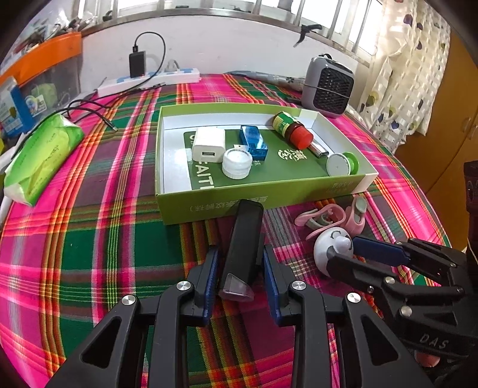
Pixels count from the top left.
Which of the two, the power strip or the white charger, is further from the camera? power strip
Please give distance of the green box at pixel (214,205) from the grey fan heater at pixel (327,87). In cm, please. 34.7
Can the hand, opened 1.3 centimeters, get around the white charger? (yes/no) No
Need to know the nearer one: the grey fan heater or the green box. green box
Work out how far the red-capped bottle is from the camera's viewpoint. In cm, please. 21.4
